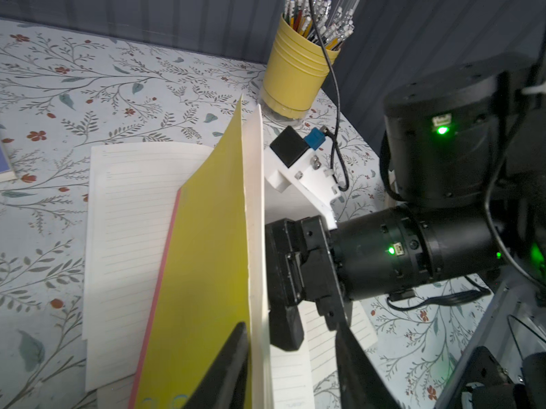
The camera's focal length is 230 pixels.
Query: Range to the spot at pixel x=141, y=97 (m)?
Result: It's about 0.38m away.
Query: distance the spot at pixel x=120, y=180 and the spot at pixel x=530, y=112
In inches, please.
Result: 13in or so.
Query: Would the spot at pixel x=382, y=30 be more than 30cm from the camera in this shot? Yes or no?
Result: yes
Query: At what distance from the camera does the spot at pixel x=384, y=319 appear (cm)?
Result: The spot at pixel x=384, y=319 sits about 31cm away.
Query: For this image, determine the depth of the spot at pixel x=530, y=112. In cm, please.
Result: Close to 9cm.
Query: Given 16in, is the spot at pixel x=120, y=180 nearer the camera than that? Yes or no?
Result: yes
